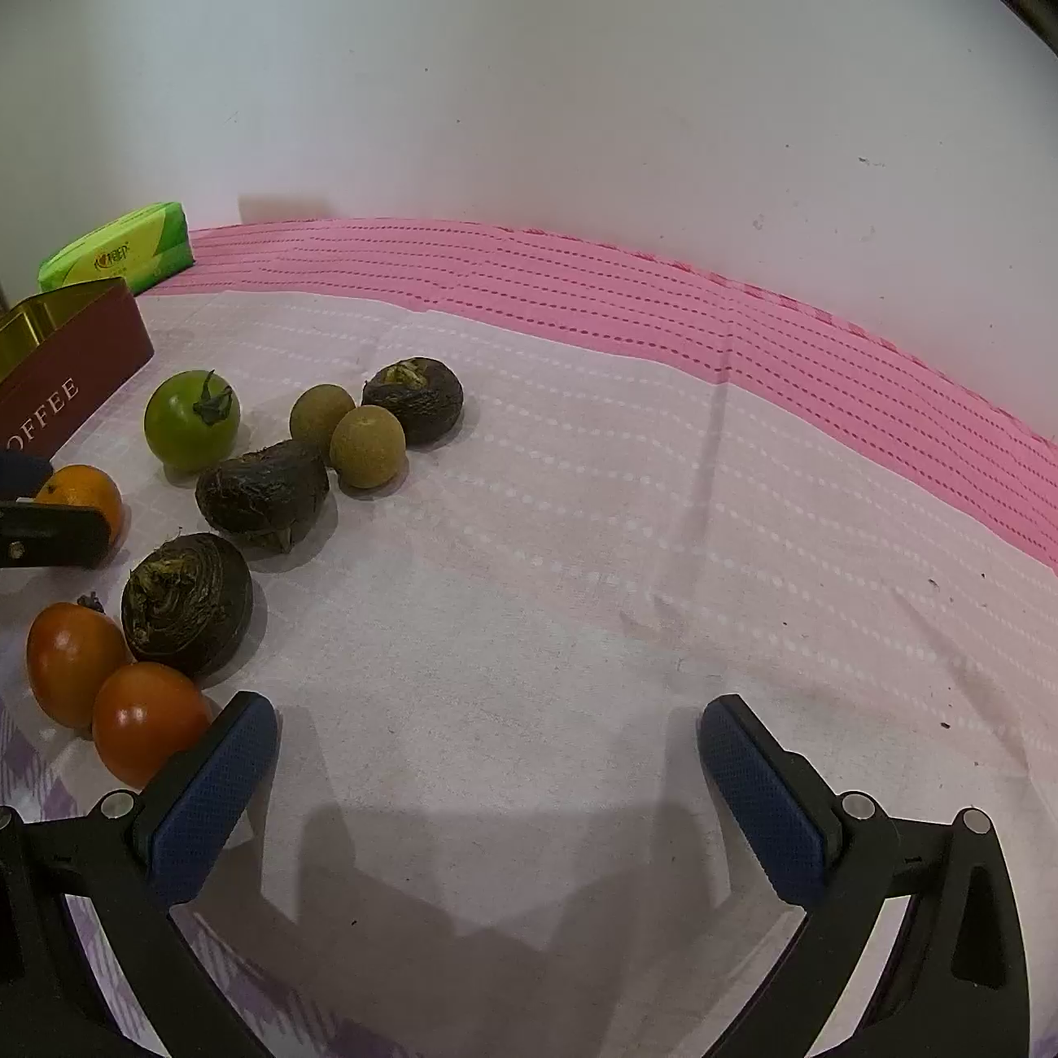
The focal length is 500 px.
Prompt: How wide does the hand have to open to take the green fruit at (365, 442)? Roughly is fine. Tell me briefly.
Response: Close to 2 cm.

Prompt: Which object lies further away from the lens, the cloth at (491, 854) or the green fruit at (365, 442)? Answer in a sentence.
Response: That would be the green fruit.

